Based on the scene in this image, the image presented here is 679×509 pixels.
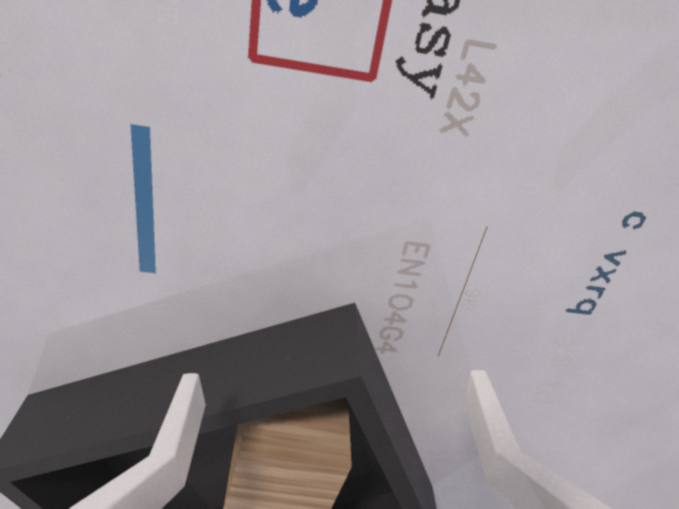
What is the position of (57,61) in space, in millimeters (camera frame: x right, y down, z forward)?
(-77, -52, 138)

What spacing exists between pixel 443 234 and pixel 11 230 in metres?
0.143

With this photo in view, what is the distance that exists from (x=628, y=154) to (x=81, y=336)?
20.1 cm

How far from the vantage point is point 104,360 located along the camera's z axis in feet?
0.655

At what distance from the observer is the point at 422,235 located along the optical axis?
0.562 feet

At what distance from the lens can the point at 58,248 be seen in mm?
170

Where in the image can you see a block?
(291, 459)

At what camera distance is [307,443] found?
0.177 metres

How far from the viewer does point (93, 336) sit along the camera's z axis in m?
0.192

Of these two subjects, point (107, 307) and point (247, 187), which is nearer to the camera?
point (247, 187)

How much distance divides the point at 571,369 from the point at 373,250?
10.4cm

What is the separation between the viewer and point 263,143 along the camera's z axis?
0.152 metres

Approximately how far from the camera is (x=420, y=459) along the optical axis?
237 mm

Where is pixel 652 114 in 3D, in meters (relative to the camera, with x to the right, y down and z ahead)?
(0.093, -0.042, 0.150)

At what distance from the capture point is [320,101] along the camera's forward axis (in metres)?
0.145

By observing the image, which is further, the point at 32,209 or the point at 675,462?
the point at 675,462

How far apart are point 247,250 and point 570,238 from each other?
0.111 m

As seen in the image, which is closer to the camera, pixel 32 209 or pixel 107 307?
pixel 32 209

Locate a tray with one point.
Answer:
[232,396]
